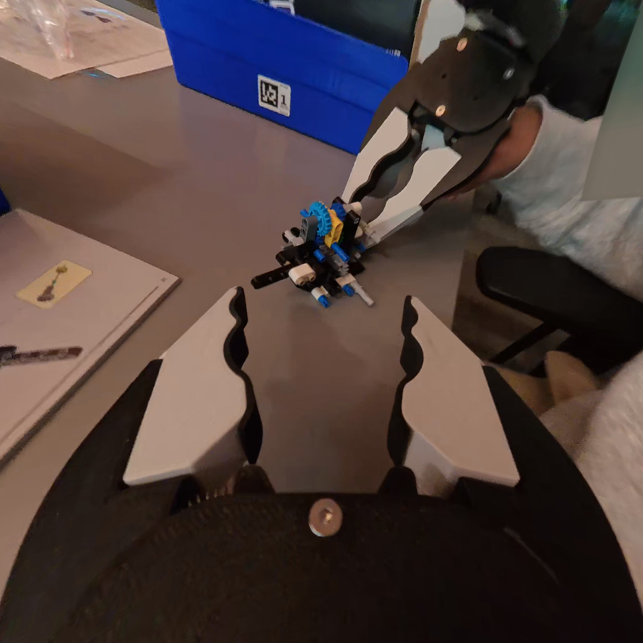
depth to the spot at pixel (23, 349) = 16.1 centimeters
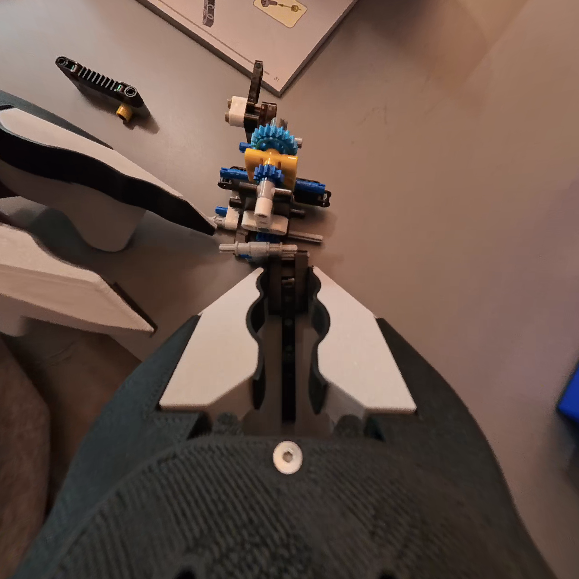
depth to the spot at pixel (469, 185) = 17.2 centimeters
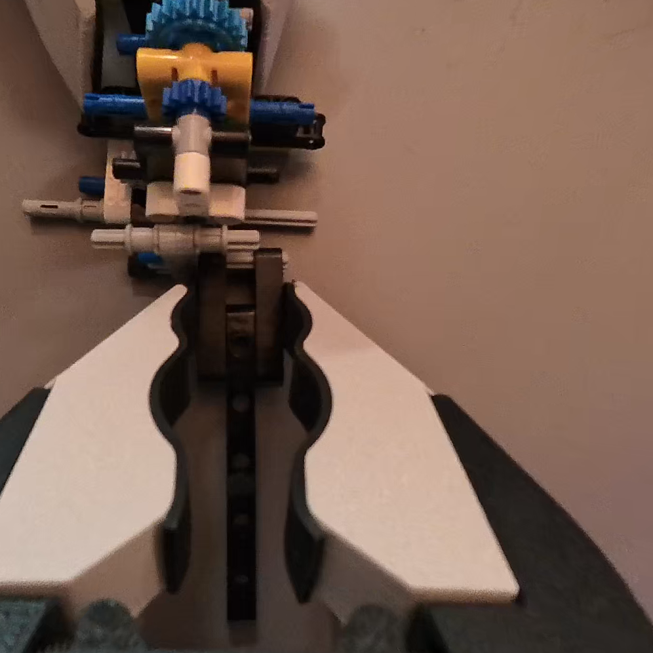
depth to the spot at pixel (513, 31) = 18.5 centimeters
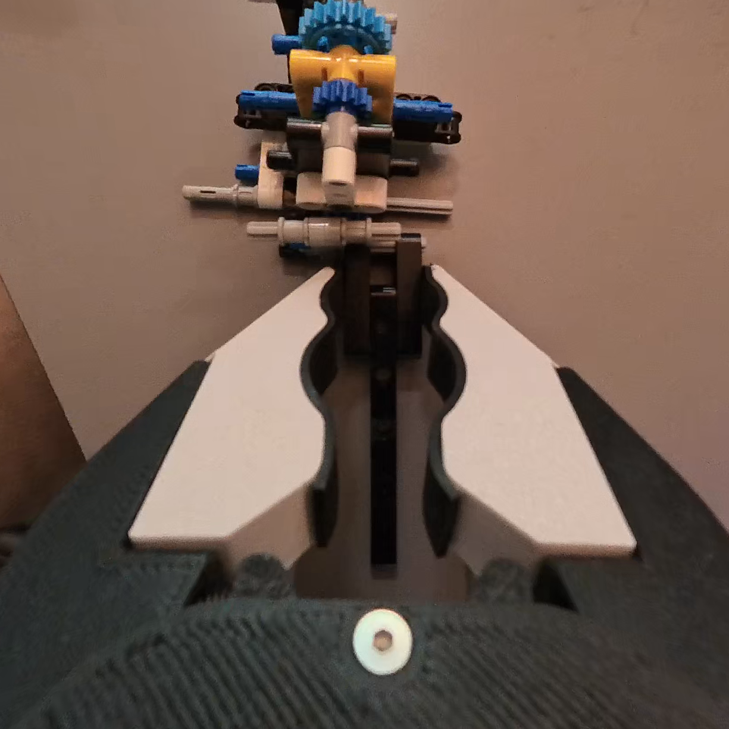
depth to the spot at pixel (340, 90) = 9.9 centimeters
